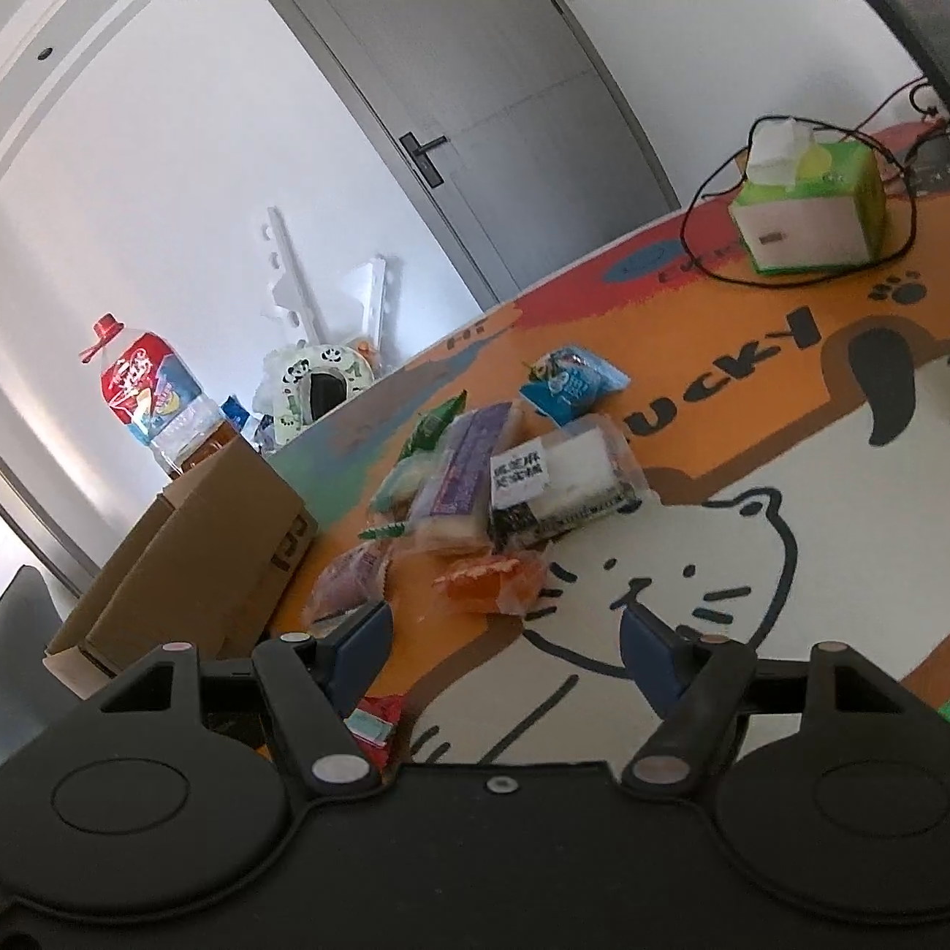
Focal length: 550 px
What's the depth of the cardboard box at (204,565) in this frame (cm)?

Its depth is about 30.5 cm.

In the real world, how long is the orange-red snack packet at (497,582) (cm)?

That's around 5.1 cm.

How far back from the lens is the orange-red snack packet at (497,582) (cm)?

About 22.4 cm from the camera.

